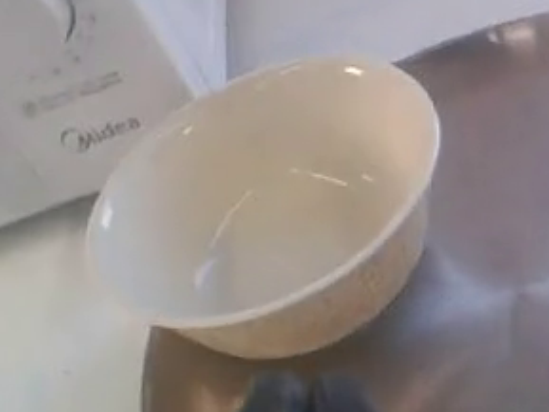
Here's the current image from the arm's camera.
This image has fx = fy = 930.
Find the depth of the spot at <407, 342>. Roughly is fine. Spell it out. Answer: three hundred five millimetres
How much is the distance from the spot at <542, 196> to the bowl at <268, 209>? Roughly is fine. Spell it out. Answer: one hundred five millimetres
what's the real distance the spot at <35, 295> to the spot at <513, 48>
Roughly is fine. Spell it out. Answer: two hundred thirty millimetres
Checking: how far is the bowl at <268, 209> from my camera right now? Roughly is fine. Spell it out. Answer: three hundred seventy millimetres
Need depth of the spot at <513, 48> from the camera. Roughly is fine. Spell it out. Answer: three hundred ninety-one millimetres
